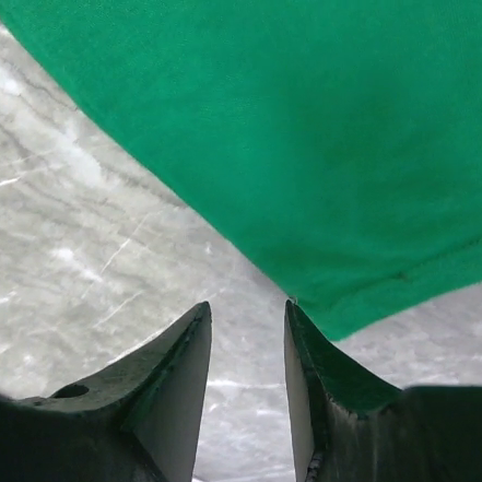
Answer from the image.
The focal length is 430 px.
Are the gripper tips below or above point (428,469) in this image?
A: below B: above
B
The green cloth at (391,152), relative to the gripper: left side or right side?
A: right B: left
A
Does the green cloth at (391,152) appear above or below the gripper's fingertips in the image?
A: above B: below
A
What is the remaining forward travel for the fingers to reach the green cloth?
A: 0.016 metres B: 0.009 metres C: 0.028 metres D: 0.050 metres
C
